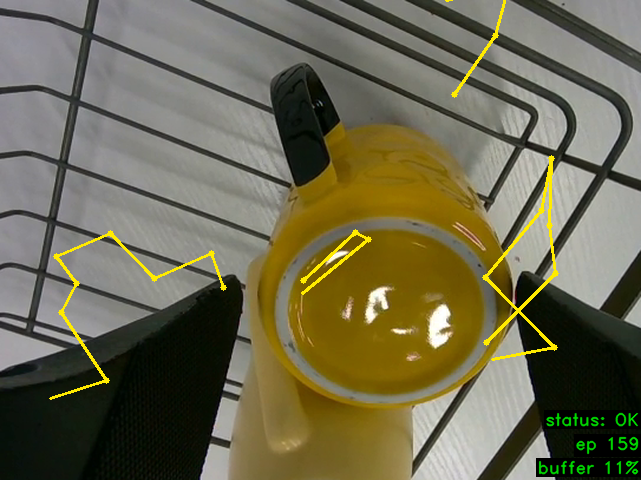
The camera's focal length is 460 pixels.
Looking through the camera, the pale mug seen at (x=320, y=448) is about 0.154 m away.
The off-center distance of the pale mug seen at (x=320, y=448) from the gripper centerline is 0.018 m to the left.
